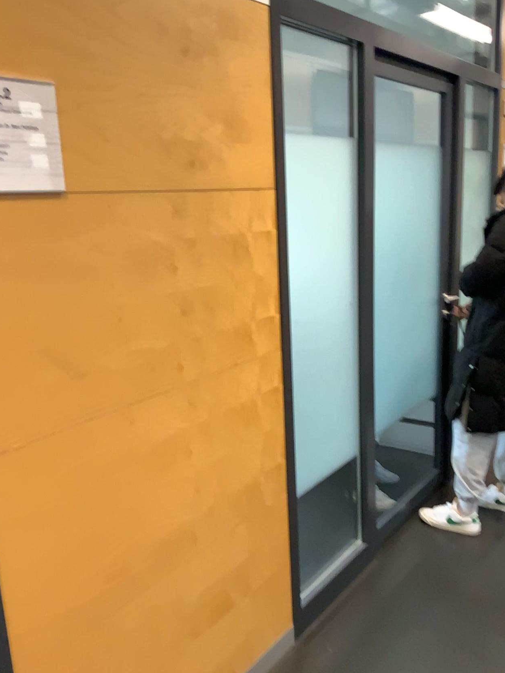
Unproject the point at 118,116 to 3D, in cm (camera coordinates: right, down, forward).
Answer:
(-30, -50, 146)

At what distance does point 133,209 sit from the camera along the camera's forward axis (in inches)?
60.0

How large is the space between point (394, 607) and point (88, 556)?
140 centimetres

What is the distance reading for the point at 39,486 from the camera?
1374 millimetres

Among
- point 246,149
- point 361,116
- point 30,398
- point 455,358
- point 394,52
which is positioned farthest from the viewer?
point 455,358

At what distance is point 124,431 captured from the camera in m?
1.57

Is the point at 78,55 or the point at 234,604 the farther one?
the point at 234,604

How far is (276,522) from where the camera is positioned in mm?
2178

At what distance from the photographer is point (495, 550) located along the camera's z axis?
280cm

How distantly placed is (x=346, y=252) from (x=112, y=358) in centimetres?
126

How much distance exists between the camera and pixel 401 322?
312 centimetres

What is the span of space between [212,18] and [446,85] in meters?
1.63

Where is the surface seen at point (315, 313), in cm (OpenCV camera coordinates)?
(23, -8, 231)

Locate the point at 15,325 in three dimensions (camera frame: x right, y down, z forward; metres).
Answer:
(-0.47, -0.02, 1.29)

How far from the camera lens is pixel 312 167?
220 cm

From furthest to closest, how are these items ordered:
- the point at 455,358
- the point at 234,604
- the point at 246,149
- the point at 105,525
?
the point at 455,358, the point at 234,604, the point at 246,149, the point at 105,525

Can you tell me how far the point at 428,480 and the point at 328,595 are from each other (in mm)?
1085

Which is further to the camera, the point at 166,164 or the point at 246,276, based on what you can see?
the point at 246,276

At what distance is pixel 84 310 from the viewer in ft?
4.71

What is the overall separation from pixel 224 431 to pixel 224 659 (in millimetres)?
734

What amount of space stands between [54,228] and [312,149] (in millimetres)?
1110

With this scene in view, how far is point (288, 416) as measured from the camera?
7.18 feet

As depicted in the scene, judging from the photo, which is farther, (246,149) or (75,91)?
(246,149)
